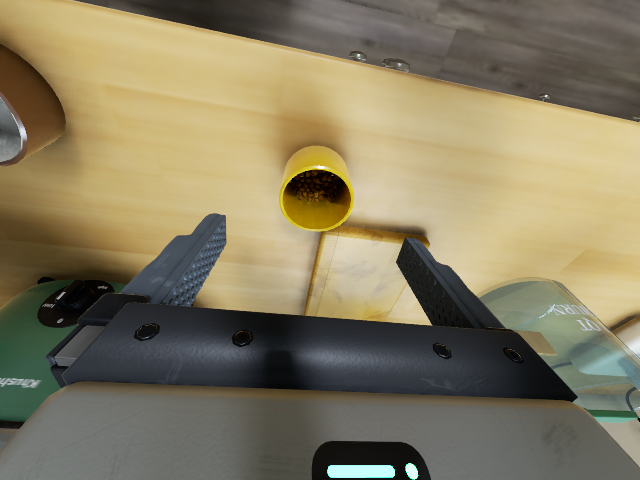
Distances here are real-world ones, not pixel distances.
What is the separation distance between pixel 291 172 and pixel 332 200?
7.5 cm

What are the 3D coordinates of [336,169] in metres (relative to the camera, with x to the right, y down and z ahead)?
(0.013, -0.057, 0.195)

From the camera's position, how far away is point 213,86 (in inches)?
8.09

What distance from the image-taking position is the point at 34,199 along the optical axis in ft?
0.883

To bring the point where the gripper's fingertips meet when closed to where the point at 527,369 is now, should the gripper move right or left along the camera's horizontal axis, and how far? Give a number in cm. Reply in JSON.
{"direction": "right", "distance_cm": 5.5}

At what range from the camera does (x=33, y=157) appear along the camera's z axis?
0.240 meters

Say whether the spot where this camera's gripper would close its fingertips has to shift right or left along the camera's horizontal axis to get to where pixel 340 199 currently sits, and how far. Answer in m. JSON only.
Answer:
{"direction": "right", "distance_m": 0.023}

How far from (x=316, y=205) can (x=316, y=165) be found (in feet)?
0.250

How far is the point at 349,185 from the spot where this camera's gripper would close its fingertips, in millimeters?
71

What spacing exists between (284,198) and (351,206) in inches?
2.44

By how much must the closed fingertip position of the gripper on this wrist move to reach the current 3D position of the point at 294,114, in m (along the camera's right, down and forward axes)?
(-0.022, -0.115, 0.068)

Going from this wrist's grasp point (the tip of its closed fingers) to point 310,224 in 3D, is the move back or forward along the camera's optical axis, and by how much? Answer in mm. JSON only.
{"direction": "forward", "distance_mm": 82}

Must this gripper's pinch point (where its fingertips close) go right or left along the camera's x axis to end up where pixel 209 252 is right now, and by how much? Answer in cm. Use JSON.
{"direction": "left", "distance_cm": 5.2}

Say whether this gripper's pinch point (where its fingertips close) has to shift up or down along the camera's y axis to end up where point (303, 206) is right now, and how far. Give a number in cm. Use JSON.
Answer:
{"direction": "up", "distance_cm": 3.6}

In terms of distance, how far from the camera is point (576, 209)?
11.57 inches

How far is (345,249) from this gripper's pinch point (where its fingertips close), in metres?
0.152

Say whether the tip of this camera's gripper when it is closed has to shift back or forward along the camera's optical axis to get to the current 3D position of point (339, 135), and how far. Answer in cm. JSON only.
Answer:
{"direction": "forward", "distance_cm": 8.0}

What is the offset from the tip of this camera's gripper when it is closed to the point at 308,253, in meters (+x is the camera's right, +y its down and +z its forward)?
(-0.014, 0.018, 0.177)

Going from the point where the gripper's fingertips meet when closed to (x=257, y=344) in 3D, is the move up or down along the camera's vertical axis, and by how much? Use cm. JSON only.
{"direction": "down", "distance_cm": 2.4}

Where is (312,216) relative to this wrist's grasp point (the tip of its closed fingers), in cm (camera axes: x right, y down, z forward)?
(-0.6, -2.4, 9.3)
